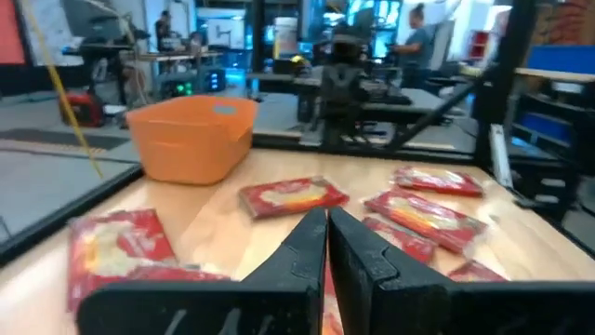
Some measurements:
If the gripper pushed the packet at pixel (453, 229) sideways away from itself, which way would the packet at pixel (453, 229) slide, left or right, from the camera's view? right
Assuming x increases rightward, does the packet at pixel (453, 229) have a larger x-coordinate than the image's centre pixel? yes
